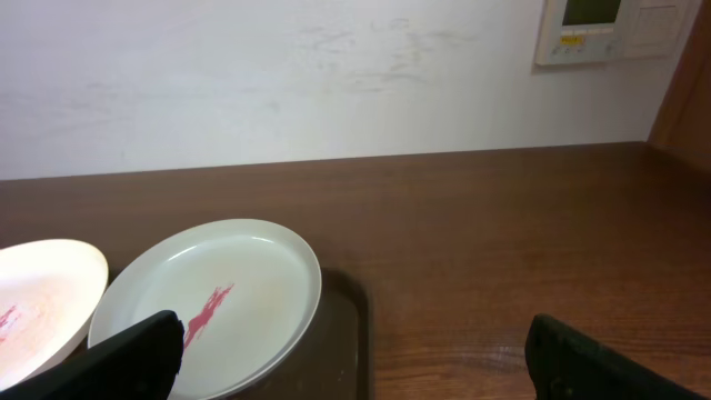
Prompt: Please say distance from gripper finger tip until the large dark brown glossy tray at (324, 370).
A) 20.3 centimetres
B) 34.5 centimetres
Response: A

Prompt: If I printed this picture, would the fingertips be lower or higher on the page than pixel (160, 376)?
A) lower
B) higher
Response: B

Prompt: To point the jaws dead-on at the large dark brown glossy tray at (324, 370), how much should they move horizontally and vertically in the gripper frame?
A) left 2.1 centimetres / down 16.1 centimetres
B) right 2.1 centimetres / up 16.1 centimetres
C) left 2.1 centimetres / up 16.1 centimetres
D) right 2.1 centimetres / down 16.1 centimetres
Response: A

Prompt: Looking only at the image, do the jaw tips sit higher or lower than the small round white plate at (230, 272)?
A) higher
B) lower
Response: B

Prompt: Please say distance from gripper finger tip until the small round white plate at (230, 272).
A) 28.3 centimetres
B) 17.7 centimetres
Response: A

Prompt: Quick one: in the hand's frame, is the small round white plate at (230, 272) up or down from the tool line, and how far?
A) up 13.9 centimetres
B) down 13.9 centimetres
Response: B

